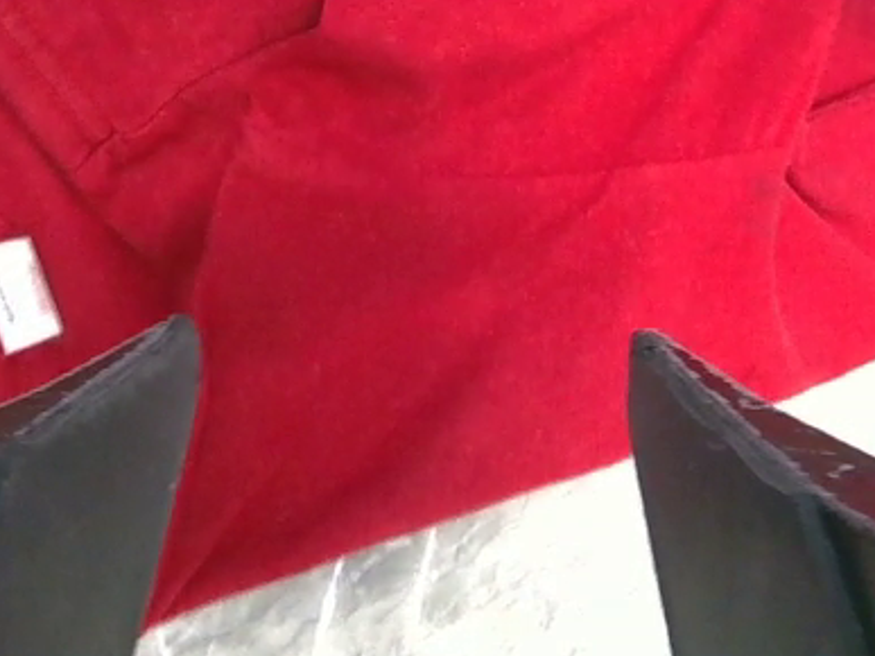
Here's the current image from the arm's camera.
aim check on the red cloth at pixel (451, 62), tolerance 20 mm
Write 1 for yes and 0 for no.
0
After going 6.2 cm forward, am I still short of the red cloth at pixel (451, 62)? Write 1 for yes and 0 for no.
1
